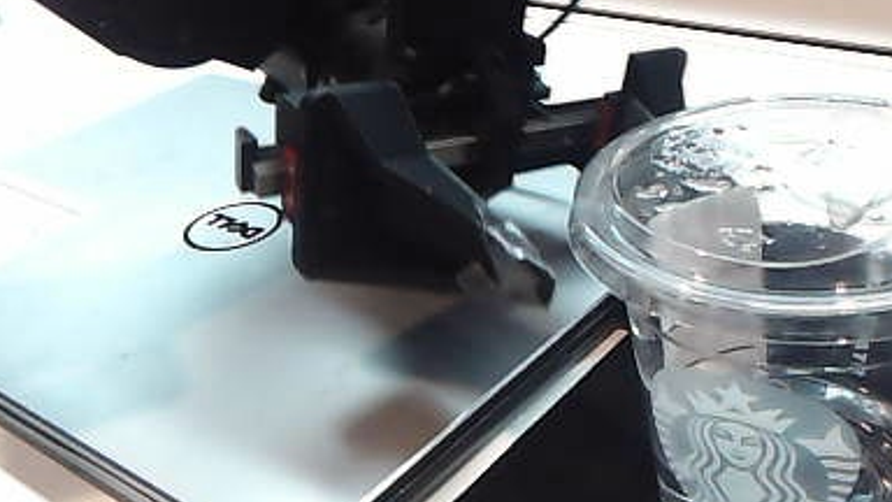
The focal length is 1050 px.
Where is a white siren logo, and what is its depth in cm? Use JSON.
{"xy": [753, 454], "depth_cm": 22.3}
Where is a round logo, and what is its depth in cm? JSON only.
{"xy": [233, 228], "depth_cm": 42.9}
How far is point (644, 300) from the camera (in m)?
0.206
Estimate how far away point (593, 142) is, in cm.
37.8
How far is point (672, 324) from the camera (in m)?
0.207
